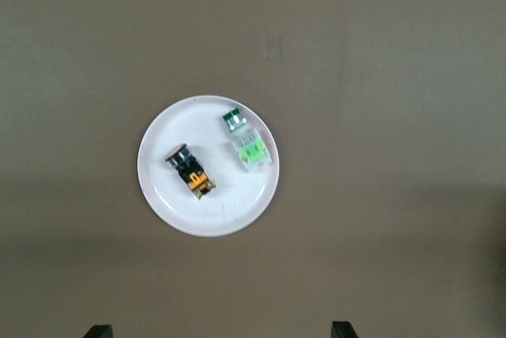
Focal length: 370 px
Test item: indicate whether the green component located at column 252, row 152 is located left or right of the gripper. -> Right.
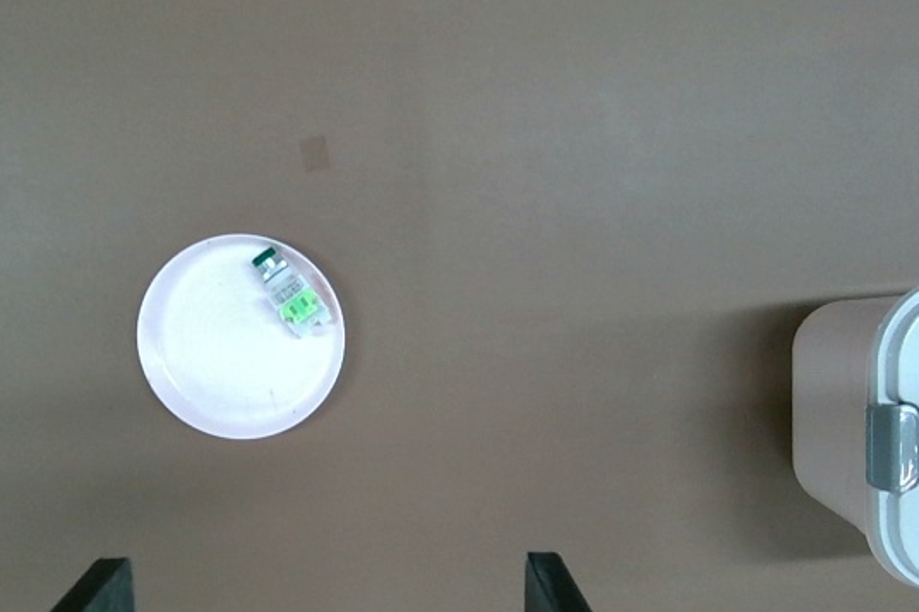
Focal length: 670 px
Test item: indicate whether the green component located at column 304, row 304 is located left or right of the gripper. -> Left.
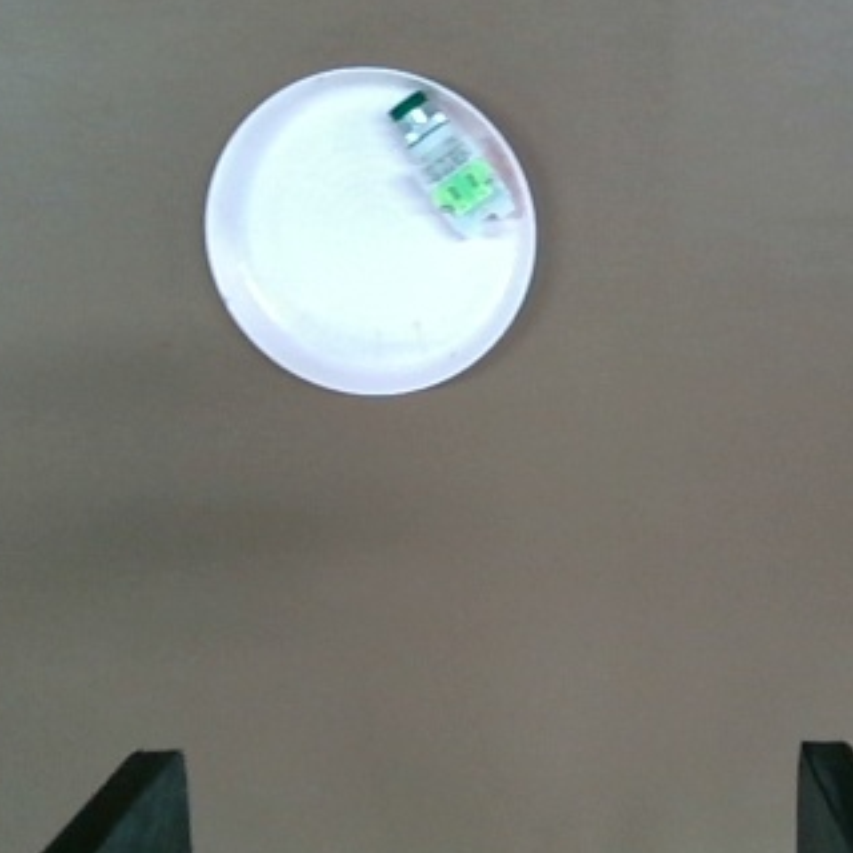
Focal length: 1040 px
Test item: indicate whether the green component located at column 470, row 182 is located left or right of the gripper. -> Left.
